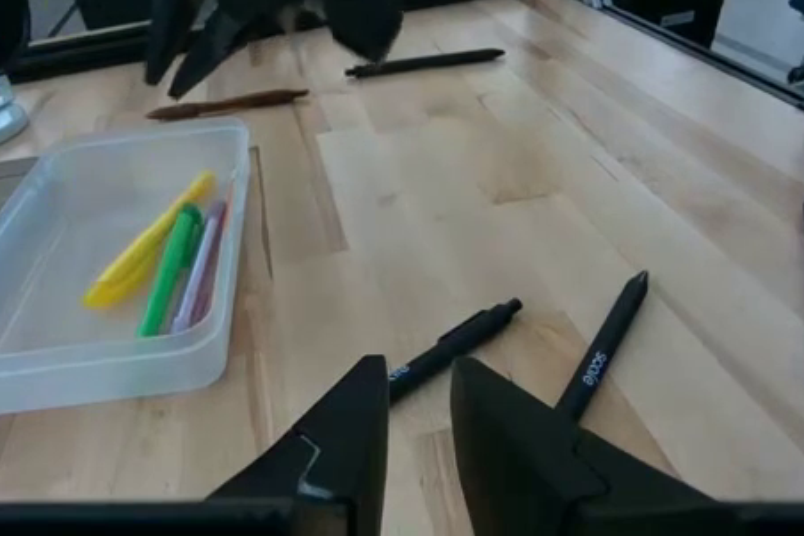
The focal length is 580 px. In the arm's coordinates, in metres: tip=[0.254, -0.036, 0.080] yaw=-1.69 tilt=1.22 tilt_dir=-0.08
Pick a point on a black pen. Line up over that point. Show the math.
Black pen: at (587, 374)
Spot straight below the gripper: below the image
Gap right in the image: about 0.069 m
Gap up in the image: about 0.085 m
Image right, in the arm's axes = (cos(yaw), sin(yaw)) = (cos(-1.69), sin(-1.69)) = (-0.119, -0.993)
Image up, in the arm's axes = (-sin(yaw), cos(yaw)) = (0.993, -0.119)
Move = gap right * image right + gap up * image up = 0.069 * (-0.119, -0.993) + 0.085 * (0.993, -0.119) = (0.076, -0.079) m
Goal = tip + move = (0.254, -0.036) + (0.076, -0.079) = (0.330, -0.115) m
Length of the move = sqrt(0.076^2 + (-0.079)^2) = 0.110 m
Lined up to begin with (within 0.02 m)? 0.110 >= 0.02, so no
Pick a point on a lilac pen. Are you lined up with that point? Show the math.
Lilac pen: at (189, 291)
Spot straight below the gripper: below the image
Gap right in the image: about -0.118 m
Gap up in the image: about 0.162 m
Image right, in the arm's axes = (cos(yaw), sin(yaw)) = (cos(-1.69), sin(-1.69)) = (-0.119, -0.993)
Image up, in the arm's axes = (-sin(yaw), cos(yaw)) = (0.993, -0.119)
Move = gap right * image right + gap up * image up = -0.118 * (-0.119, -0.993) + 0.162 * (0.993, -0.119) = (0.175, 0.098) m
Goal = tip + move = (0.254, -0.036) + (0.175, 0.098) = (0.429, 0.062) m
Length of the move = sqrt(0.175^2 + 0.098^2) = 0.201 m
Lined up (within 0.02 m)? 0.201 >= 0.02, so no
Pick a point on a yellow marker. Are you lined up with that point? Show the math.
Yellow marker: at (134, 266)
Spot straight below the gripper: below the image
Gap right in the image: about -0.154 m
Gap up in the image: about 0.183 m
Image right, in the arm's axes = (cos(yaw), sin(yaw)) = (cos(-1.69), sin(-1.69)) = (-0.119, -0.993)
Image up, in the arm's axes = (-sin(yaw), cos(yaw)) = (0.993, -0.119)
Move = gap right * image right + gap up * image up = -0.154 * (-0.119, -0.993) + 0.183 * (0.993, -0.119) = (0.200, 0.131) m
Goal = tip + move = (0.254, -0.036) + (0.200, 0.131) = (0.454, 0.095) m
Length of the move = sqrt(0.200^2 + 0.131^2) = 0.239 m
Lined up (within 0.02 m)? 0.239 >= 0.02, so no
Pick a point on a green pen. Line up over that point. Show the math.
Green pen: at (176, 253)
Spot straight below the gripper: below the image
Gap right in the image: about -0.131 m
Gap up in the image: about 0.191 m
Image right, in the arm's axes = (cos(yaw), sin(yaw)) = (cos(-1.69), sin(-1.69)) = (-0.119, -0.993)
Image up, in the arm's axes = (-sin(yaw), cos(yaw)) = (0.993, -0.119)
Move = gap right * image right + gap up * image up = -0.131 * (-0.119, -0.993) + 0.191 * (0.993, -0.119) = (0.205, 0.107) m
Goal = tip + move = (0.254, -0.036) + (0.205, 0.107) = (0.459, 0.071) m
Length of the move = sqrt(0.205^2 + 0.107^2) = 0.231 m
Lined up to begin with (within 0.02 m)? 0.231 >= 0.02, so no
